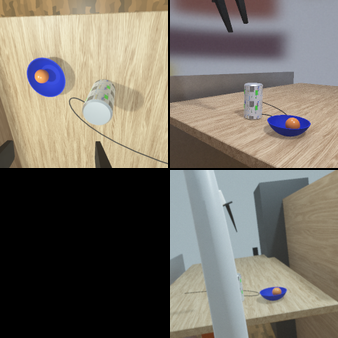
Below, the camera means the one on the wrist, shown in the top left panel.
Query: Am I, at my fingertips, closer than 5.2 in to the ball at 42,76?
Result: no
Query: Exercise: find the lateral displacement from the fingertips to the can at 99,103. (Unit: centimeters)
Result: right by 5.9 cm
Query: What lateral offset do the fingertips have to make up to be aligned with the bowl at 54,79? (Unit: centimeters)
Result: left by 6.0 cm
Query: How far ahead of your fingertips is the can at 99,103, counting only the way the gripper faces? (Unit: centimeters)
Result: 17.3 cm
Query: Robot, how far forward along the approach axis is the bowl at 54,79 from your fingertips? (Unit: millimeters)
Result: 326 mm
